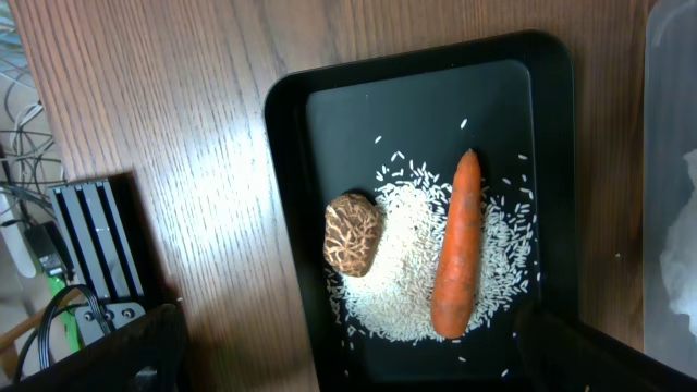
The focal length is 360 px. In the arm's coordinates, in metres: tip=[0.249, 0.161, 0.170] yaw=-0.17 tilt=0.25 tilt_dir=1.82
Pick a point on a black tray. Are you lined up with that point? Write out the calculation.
Black tray: at (494, 82)
Spot straight below the gripper: (375, 189)
Gap right in the image ≈ 0.079 m
Gap up in the image ≈ 0.077 m
Image right, in the arm's axes = (cos(yaw), sin(yaw)) = (cos(-0.17), sin(-0.17)) = (0.986, -0.169)
Image up, in the arm's axes = (-sin(yaw), cos(yaw)) = (0.169, 0.986)
Move = gap right × image right + gap up × image up = 0.079 × (0.986, -0.169) + 0.077 × (0.169, 0.986) = (0.091, 0.063) m
New position = tip + move = (0.249, 0.161) + (0.091, 0.063) = (0.340, 0.224) m
Distance to move = √(0.091² + 0.063²) = 0.111 m
Lined up (within 0.02 m)? 0.111 ≥ 0.02, so no
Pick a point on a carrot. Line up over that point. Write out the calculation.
Carrot: at (455, 277)
Spot straight below the gripper: (375, 189)
Gap right in the image ≈ 0.059 m
Gap up in the image ≈ -0.057 m
Image right, in the arm's axes = (cos(yaw), sin(yaw)) = (cos(-0.17), sin(-0.17)) = (0.986, -0.169)
Image up, in the arm's axes = (-sin(yaw), cos(yaw)) = (0.169, 0.986)
Move = gap right × image right + gap up × image up = 0.059 × (0.986, -0.169) + (-0.057) × (0.169, 0.986) = (0.049, -0.066) m
New position = tip + move = (0.249, 0.161) + (0.049, -0.066) = (0.298, 0.095) m
Distance to move = √(0.049² + (-0.066)²) = 0.082 m
Lined up already (within 0.02 m)? 0.082 ≥ 0.02, so no
